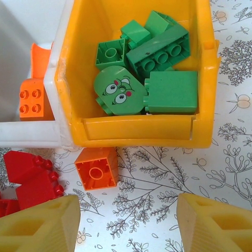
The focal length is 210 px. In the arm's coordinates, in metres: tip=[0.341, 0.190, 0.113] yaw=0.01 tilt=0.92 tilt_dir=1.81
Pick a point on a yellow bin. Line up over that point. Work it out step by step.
Yellow bin: at (140, 138)
Going straight down, the gripper lands at: (158, 213)
Gap right in the image ≈ -0.005 m
Gap up in the image ≈ 0.057 m
Image right, in the arm's axes = (cos(yaw), sin(yaw)) = (cos(0.01), sin(0.01)) = (1.000, 0.010)
Image up, in the arm's axes = (-sin(yaw), cos(yaw)) = (-0.010, 1.000)
Move = gap right × image right + gap up × image up = -0.005 × (1.000, 0.010) + 0.057 × (-0.010, 1.000) = (-0.006, 0.057) m
Target = tip + move = (0.341, 0.190) + (-0.006, 0.057) = (0.335, 0.247) m
Distance to move = √((-0.006)² + 0.057²) = 0.057 m
Already lined up (within 0.02 m)? 0.057 ≥ 0.02, so no
